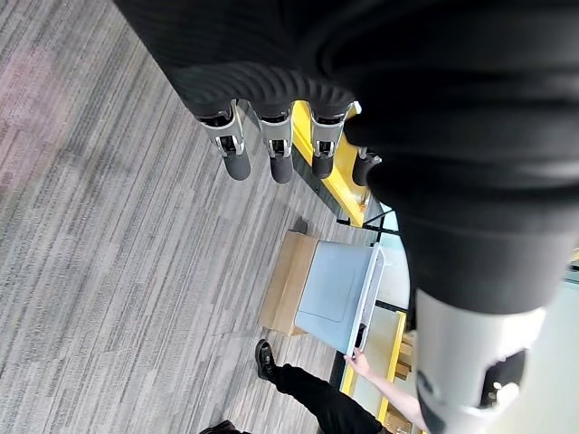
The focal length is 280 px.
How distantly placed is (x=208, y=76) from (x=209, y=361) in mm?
983

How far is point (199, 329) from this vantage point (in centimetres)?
84.6

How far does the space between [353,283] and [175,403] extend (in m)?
0.66

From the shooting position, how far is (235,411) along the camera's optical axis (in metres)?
1.10

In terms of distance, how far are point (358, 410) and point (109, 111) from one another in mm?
1066

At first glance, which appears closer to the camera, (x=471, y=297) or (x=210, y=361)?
(x=471, y=297)

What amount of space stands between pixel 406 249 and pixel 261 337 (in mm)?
1157

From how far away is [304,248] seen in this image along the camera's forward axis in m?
1.09

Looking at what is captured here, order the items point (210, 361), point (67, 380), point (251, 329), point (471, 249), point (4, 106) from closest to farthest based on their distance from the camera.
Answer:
point (471, 249) → point (4, 106) → point (67, 380) → point (210, 361) → point (251, 329)

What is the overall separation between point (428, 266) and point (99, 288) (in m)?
0.69

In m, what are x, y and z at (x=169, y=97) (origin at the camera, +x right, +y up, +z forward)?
(-0.272, 0.294, 0.614)

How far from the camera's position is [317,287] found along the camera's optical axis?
3.434 ft

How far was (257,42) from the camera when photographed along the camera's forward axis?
0.208 feet

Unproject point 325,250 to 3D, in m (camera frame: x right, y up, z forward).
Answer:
(0.111, -0.066, 1.063)

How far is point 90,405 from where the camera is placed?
626 mm

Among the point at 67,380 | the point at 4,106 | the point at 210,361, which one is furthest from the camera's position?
the point at 210,361

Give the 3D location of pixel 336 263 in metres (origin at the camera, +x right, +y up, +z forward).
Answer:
(0.151, -0.111, 1.033)

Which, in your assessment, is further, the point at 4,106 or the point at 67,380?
the point at 67,380

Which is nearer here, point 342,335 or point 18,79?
point 18,79

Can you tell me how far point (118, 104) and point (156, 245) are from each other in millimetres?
305

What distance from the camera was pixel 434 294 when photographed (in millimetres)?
66

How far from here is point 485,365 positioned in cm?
6.7

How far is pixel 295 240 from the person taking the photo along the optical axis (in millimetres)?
1106
